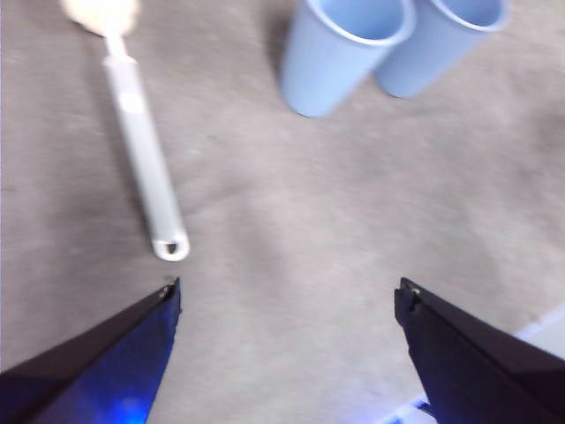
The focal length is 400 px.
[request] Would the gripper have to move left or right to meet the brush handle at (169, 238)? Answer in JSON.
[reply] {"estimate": "left"}
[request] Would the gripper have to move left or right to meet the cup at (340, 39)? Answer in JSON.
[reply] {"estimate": "right"}
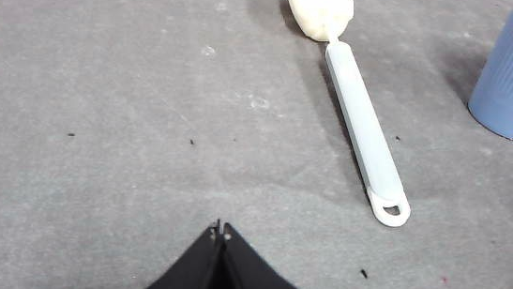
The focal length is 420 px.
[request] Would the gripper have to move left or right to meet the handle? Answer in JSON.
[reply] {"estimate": "right"}
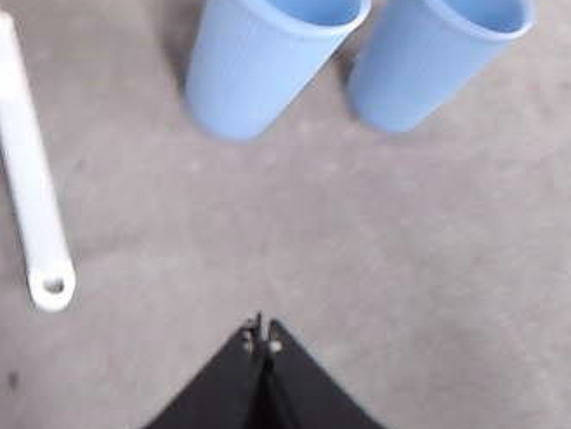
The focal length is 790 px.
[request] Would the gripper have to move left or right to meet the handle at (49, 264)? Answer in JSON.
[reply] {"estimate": "left"}
